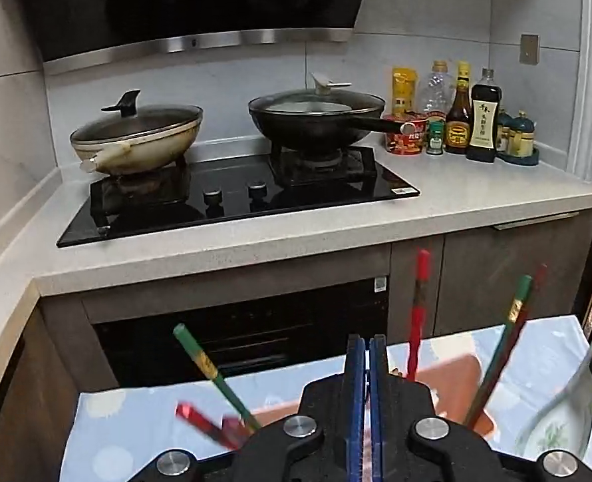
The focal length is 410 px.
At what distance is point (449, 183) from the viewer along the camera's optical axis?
90.0 cm

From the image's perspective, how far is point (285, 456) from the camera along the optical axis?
2.83 inches

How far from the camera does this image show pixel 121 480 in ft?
1.14

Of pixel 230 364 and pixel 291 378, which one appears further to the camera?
pixel 230 364

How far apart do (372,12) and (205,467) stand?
1290 millimetres

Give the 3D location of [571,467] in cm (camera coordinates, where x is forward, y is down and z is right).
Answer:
(5.5, 4.3, 4.9)

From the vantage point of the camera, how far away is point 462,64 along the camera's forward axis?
40.89 inches

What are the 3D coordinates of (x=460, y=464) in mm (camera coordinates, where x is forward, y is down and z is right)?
(64, 42, 29)

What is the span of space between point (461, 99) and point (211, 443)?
1085 millimetres

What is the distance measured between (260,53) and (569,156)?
0.93 m

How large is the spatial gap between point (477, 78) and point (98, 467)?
1.27 m

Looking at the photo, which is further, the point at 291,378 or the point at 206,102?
the point at 206,102

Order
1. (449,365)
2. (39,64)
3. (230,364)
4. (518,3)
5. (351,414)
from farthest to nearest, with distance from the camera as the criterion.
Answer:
(518,3), (39,64), (230,364), (449,365), (351,414)

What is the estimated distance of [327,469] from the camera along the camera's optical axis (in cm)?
7.1

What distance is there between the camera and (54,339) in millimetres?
685

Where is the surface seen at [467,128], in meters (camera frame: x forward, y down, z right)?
(1.075, -0.327, 0.484)

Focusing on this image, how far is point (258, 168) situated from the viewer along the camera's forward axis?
104.8cm

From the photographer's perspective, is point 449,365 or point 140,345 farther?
point 140,345

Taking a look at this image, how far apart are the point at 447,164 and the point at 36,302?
101.9 cm

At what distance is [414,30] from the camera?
1.15m

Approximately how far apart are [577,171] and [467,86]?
15.73 inches

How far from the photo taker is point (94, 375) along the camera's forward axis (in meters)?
0.74

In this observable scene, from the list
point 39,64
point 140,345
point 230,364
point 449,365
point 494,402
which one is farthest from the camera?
point 39,64
